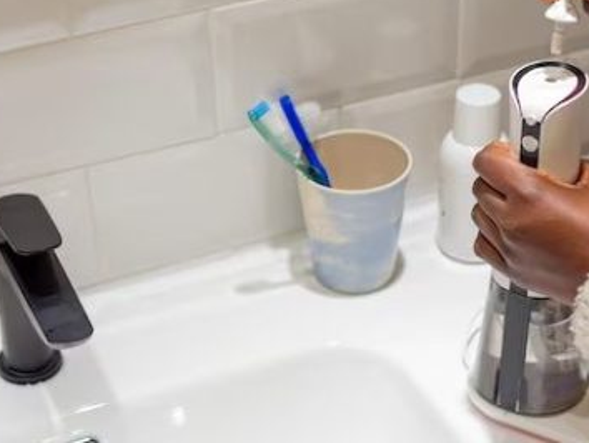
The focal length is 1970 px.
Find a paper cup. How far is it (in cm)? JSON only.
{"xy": [356, 210], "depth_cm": 140.0}
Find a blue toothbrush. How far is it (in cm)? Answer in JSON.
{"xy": [305, 140], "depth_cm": 141.1}
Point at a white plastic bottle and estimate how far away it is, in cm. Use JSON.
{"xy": [461, 170], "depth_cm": 144.8}
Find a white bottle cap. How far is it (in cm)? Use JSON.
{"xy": [478, 115], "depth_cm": 143.7}
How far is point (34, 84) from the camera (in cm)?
134.7
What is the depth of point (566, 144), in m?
1.249
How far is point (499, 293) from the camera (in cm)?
132.2
